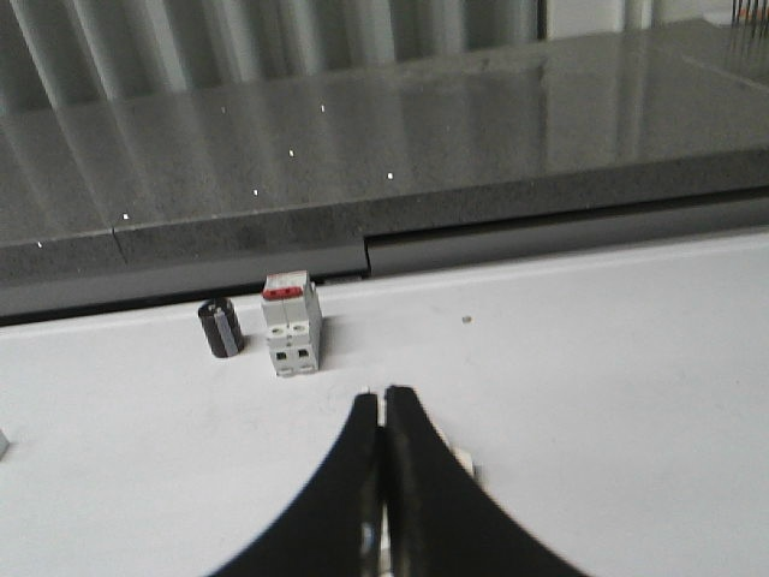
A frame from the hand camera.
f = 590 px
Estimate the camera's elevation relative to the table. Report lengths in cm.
The camera is at 31.5 cm.
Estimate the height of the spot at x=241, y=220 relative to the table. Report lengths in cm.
It's 8.9 cm up.
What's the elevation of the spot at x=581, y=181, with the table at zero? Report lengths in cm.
It's 8.2 cm up.
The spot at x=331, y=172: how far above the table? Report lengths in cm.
Its height is 9.2 cm.
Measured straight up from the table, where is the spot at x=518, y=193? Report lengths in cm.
It's 7.9 cm up.
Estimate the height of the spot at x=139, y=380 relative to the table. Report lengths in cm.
It's 0.0 cm up.
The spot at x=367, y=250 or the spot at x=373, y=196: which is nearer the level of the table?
The spot at x=367, y=250 is lower.
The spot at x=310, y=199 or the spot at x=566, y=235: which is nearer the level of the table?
It's the spot at x=566, y=235.
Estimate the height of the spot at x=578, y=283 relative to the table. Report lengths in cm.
It's 0.0 cm up.
